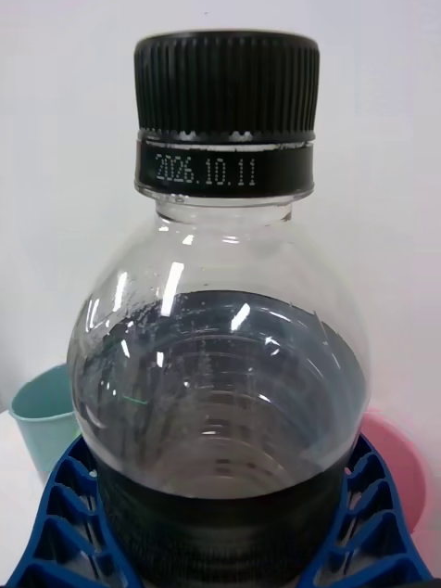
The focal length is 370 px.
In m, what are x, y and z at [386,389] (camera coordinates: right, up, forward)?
(0.149, -0.086, 0.326)

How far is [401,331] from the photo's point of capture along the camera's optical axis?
0.997ft

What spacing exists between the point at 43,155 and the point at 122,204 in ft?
0.595

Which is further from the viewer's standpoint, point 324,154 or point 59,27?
point 59,27

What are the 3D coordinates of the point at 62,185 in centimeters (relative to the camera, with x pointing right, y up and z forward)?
(-23.2, 16.0, 53.1)

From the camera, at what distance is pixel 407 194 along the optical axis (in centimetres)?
27.1

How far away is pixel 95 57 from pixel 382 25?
313 millimetres

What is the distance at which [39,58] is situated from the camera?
1.536 ft

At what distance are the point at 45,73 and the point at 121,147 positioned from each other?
0.531 feet

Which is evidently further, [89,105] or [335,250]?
[89,105]

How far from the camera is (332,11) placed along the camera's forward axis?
26.4 cm

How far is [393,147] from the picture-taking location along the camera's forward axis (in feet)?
0.877

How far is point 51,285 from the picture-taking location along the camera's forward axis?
0.647 meters

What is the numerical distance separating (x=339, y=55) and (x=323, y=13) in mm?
32

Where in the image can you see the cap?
(226, 81)

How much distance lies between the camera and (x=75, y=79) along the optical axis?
440 mm

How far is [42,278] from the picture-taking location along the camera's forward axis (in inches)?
25.94

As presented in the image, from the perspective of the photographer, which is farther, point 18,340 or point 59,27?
point 18,340
